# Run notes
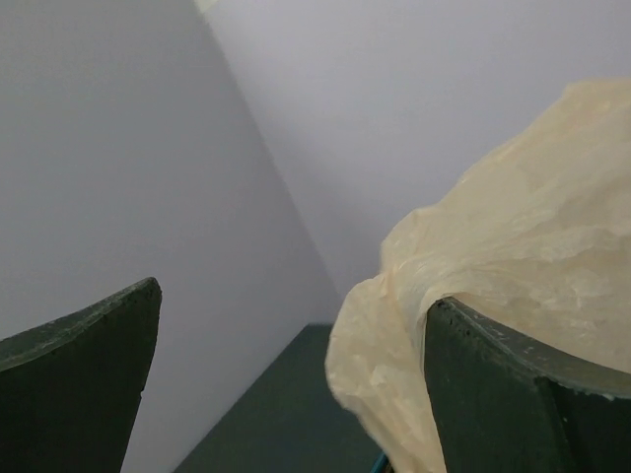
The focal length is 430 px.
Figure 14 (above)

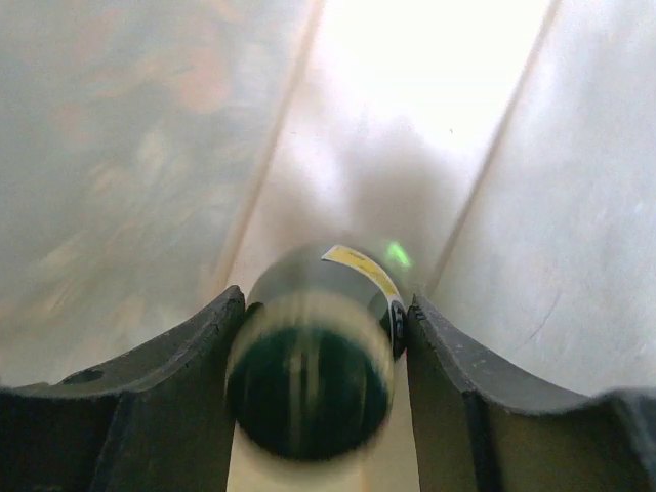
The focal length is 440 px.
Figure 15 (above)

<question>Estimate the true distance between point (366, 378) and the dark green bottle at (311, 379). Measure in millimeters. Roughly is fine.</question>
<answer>14 millimetres.</answer>
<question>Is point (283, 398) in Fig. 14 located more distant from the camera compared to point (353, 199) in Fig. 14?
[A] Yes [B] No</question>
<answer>[B] No</answer>
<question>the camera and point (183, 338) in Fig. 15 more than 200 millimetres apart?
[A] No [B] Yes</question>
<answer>[A] No</answer>
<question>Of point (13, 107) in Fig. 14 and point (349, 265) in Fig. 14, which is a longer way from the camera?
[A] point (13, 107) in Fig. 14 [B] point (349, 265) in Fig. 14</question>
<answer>[B] point (349, 265) in Fig. 14</answer>
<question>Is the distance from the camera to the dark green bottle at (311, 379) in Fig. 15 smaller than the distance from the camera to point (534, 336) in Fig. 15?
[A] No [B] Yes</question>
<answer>[B] Yes</answer>
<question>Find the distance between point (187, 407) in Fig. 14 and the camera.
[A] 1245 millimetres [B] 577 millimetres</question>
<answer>[B] 577 millimetres</answer>
